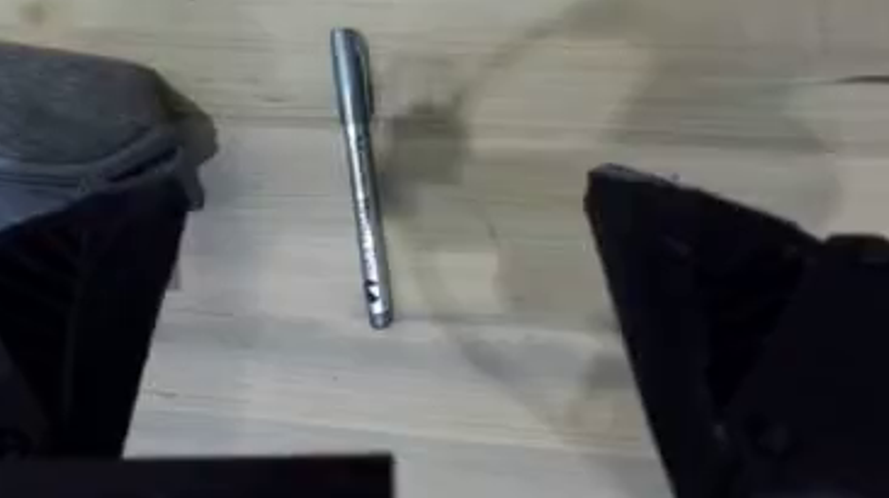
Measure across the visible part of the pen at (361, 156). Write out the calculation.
Real size ~ 14.0 cm
Edge pixels: (346, 31), (383, 327)
Apparent size = sqrt((383 - 346)**2 + (327 - 31)**2) = 298 px
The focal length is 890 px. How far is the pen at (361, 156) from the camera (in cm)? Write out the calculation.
Distance = focal length * real size / apparent size = 890 * 14.0 / 298 = 41.8 cm
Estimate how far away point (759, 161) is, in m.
0.394
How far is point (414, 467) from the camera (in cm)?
42.8
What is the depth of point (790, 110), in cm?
39.1
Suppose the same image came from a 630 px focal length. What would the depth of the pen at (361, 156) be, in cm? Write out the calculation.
Distance = focal length * real size / apparent size = 630 * 14.0 / 298 = 29.6 cm
